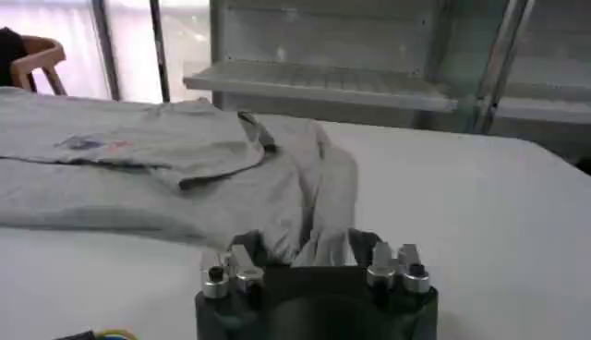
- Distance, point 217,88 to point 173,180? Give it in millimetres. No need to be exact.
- 818 mm.
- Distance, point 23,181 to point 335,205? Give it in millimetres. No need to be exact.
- 288 mm.
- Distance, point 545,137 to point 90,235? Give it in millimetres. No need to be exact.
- 1604 mm.
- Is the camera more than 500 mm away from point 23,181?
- Nope.
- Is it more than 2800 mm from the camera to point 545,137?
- Nope.
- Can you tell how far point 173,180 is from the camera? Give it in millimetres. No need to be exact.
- 287 mm.
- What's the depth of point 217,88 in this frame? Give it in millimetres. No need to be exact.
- 1031 mm.
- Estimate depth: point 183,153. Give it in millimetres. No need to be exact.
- 337 mm.
